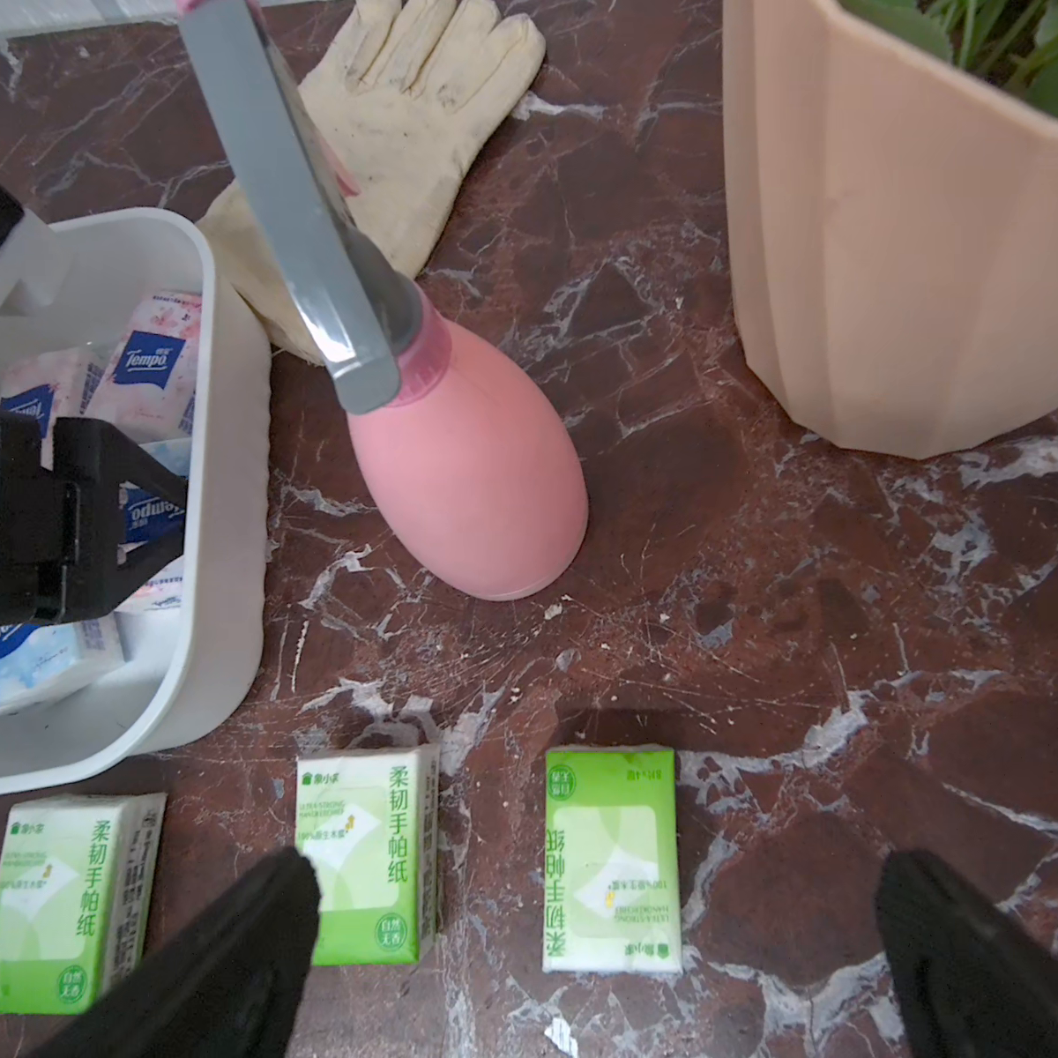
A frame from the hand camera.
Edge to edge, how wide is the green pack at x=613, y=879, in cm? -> 5.0 cm
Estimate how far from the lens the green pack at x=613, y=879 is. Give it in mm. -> About 225 mm from the camera.
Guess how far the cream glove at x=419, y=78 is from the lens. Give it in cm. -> Somewhere near 37.1 cm.
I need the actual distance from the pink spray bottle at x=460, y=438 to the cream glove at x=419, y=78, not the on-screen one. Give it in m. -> Roughly 0.313 m.
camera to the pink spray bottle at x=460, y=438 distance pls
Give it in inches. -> 7.1 in or so.
